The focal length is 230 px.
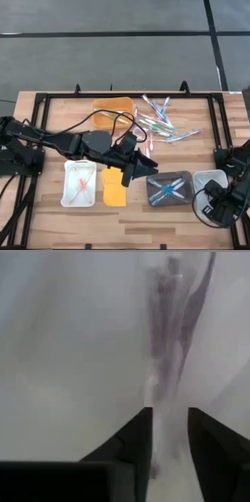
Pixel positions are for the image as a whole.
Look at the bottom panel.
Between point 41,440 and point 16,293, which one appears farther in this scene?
point 41,440

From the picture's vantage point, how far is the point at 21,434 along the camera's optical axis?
0.170m

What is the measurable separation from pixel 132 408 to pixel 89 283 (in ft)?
0.263

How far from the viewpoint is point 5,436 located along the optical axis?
0.171m

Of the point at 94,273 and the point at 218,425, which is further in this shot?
the point at 94,273

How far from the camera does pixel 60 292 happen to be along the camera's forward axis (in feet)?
0.415

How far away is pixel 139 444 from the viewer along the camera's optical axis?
0.221ft

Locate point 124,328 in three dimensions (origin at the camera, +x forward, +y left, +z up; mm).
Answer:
(133, 0, 29)

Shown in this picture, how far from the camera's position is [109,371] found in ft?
0.472

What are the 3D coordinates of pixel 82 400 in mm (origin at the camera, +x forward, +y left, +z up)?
(153, 28, -16)

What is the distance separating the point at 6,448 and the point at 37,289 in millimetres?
118

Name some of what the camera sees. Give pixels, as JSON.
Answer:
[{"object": "clear toothbrush", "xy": [166, 356]}]

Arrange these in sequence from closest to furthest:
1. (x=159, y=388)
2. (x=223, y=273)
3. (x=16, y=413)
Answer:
(x=223, y=273) → (x=159, y=388) → (x=16, y=413)

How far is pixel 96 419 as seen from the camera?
0.157 metres

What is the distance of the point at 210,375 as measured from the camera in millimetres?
140

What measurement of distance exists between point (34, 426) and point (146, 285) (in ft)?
0.399

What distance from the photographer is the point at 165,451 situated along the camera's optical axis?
15.5 cm

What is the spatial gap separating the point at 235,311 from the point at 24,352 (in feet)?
0.419
